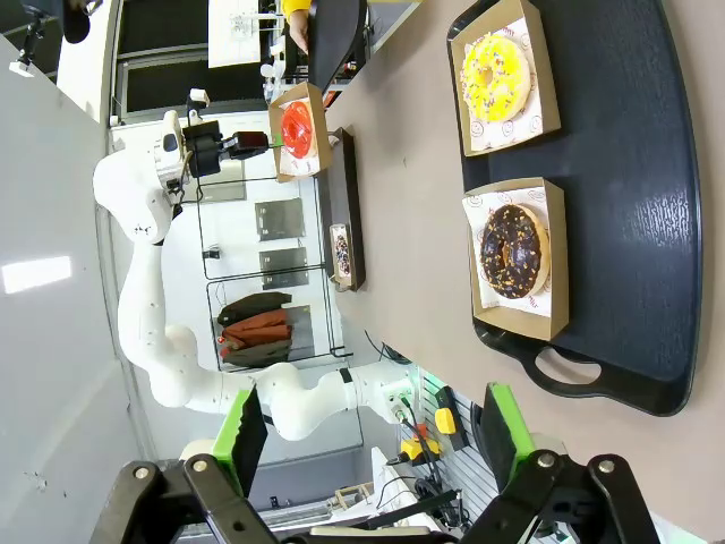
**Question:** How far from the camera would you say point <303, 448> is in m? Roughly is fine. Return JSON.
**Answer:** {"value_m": 4.5}

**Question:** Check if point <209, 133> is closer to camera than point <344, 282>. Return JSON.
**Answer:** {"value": true}

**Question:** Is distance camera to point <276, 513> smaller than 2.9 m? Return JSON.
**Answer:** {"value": false}

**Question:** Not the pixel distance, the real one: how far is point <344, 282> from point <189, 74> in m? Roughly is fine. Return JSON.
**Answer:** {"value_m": 4.0}

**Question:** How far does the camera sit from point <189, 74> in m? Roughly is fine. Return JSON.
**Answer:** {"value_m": 3.8}

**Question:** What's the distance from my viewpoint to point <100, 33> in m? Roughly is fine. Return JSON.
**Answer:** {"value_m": 3.1}

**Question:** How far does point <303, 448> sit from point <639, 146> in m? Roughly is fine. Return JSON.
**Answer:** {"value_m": 4.8}

